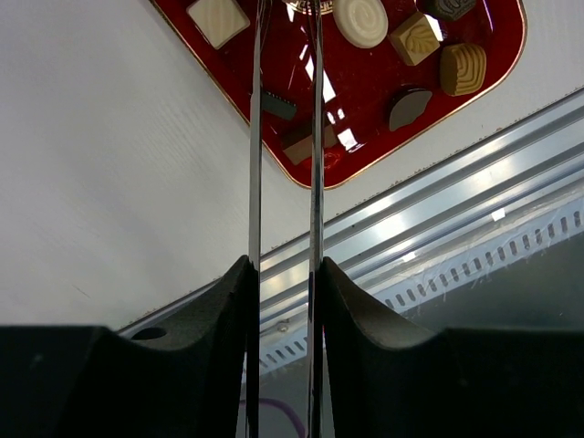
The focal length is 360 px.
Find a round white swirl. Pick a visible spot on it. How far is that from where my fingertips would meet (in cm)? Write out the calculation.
Where the fingertips would meet: pixel (284, 265), depth ~ 14.9 cm
Round white swirl: pixel (361, 20), depth ~ 20.2 cm
Forward = object depth - fingertip depth = 20.2 - 14.9 = 5.3 cm
Right of the fingertips ~ 4.3 cm
Down from the fingertips ~ -13.2 cm
Distance = sqrt(forward**2 + right**2 + down**2) = sqrt(5.3**2 + 4.3**2 + (-13.2)**2) = 14.9 cm
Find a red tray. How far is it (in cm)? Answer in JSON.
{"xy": [366, 78], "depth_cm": 23.0}
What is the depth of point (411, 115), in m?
0.232
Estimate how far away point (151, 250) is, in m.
0.289
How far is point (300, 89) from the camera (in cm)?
23.1
